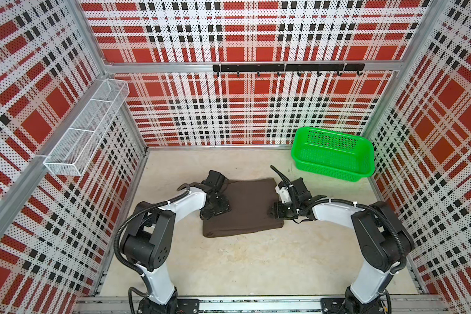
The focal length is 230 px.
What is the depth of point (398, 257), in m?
0.490
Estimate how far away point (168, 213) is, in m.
0.506
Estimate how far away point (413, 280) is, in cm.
82.9
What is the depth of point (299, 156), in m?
1.205
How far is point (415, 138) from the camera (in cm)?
88.1
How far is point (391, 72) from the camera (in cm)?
96.1
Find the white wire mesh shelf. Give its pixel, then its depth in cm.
(72, 155), 70.2 cm
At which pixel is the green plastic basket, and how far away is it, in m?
(343, 155), 1.195 m
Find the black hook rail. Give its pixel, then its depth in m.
(258, 68), 0.907 m
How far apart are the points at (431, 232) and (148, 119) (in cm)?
128.7
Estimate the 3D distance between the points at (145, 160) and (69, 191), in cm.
46.9
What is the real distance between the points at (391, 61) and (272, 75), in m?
0.474
